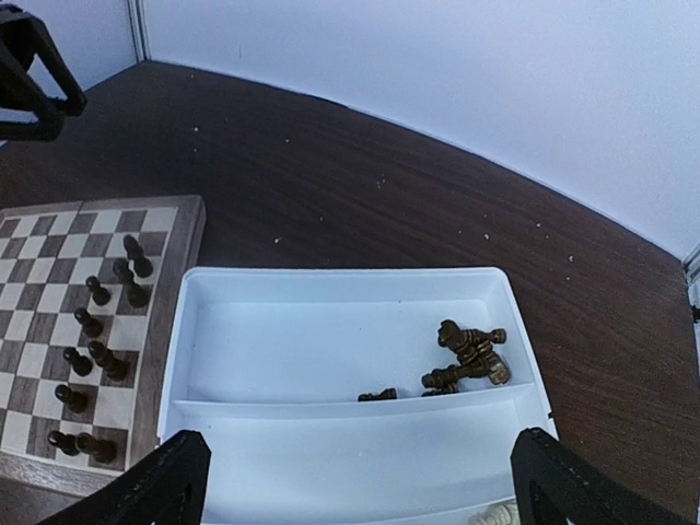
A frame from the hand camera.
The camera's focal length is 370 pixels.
left or right of the jaws: the dozen dark chessmen at pixel (103, 448)
left
Tell me how far into the scene the white two-compartment plastic tray at pixel (276, 349) sits, measured from the camera. Measure in centimeters.
28 cm
sideways move needed to align with the board at pixel (57, 245) (centimeters)?
30 cm left
